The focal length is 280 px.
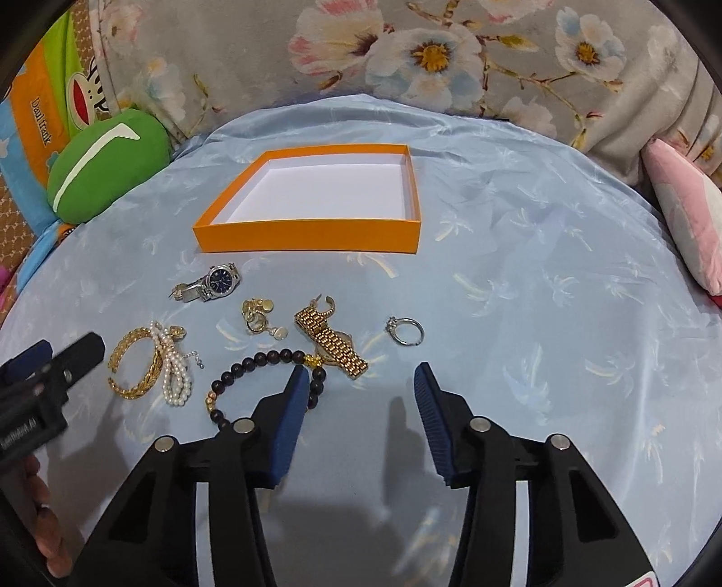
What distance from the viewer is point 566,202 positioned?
0.31 metres

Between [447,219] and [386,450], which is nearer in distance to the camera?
[386,450]

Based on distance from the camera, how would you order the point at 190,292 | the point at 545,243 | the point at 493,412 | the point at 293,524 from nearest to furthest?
the point at 293,524
the point at 493,412
the point at 190,292
the point at 545,243

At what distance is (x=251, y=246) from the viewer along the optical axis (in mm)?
232

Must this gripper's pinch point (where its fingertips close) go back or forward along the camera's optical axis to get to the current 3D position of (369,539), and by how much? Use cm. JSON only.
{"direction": "back", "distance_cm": 3.4}

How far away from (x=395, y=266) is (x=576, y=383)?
16.2 centimetres

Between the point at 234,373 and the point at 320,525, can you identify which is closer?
the point at 320,525

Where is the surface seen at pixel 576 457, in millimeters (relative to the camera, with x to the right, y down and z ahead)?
(62, 44, 53)

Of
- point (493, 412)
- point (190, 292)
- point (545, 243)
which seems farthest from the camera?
point (545, 243)

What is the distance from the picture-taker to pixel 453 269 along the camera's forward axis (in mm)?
214

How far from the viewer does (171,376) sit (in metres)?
0.15

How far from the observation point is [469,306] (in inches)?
7.34

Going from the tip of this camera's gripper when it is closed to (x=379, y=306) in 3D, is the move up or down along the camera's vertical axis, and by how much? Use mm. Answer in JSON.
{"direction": "up", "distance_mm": 35}

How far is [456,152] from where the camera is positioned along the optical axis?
14.02 inches

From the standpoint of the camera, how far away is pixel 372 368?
15.9 cm

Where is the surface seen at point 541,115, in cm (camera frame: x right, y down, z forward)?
(35.4, -37.3, 37.3)

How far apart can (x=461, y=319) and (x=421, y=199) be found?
0.17 metres

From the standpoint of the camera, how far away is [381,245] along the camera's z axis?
0.22 metres

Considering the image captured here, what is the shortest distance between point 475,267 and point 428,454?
0.15m

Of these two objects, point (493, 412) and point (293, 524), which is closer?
point (293, 524)

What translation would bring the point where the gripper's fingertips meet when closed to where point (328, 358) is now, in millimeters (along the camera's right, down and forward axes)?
(-21, -5, 31)

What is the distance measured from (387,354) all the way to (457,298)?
0.07m

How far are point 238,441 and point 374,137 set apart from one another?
44.1 cm

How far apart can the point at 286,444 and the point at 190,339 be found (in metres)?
0.14

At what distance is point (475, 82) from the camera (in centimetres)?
36.7

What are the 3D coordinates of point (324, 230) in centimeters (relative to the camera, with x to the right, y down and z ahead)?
(-3.1, -5.9, 21.7)

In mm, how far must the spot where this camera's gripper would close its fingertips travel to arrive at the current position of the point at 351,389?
25
